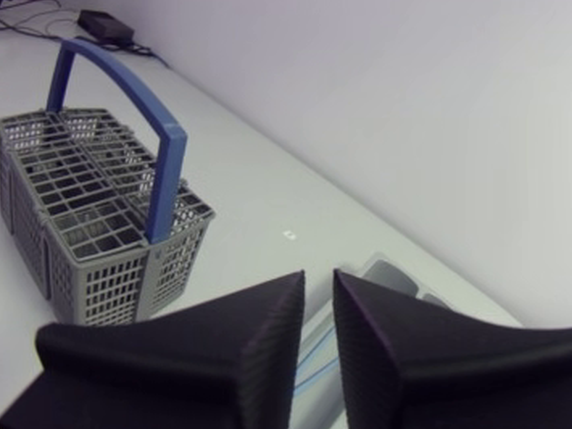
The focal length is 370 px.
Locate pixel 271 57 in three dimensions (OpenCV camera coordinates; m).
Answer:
(-0.040, -0.375, 0.823)

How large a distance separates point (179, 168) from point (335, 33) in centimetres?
61.8

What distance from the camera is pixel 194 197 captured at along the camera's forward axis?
0.339 metres

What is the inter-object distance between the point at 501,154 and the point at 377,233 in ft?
0.965

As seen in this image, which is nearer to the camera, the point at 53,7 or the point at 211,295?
the point at 211,295

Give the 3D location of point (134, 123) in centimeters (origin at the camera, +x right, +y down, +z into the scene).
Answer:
(-29.8, -17.0, 65.5)

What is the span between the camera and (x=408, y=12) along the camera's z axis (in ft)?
2.056

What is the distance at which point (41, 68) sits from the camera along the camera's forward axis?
0.658m

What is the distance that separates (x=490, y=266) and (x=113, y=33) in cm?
121.2

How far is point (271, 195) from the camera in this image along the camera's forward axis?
2.149 feet

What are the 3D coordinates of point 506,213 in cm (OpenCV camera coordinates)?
(43.6, 0.6, 63.5)

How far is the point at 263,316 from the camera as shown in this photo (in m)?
0.063

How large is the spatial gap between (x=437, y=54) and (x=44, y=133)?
0.671m

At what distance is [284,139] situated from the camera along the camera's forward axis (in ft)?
2.831

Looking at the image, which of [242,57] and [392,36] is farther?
[242,57]

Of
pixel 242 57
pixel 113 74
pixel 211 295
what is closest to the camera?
pixel 113 74

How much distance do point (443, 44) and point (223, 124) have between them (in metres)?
0.517

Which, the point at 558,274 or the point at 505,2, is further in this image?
the point at 558,274

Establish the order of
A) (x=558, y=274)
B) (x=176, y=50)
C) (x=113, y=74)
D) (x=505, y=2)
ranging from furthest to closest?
1. (x=176, y=50)
2. (x=558, y=274)
3. (x=505, y=2)
4. (x=113, y=74)

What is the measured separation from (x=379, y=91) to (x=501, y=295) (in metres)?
0.515

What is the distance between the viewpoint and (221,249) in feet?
1.594

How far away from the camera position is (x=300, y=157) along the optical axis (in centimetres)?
85.1

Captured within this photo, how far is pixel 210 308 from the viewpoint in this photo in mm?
65
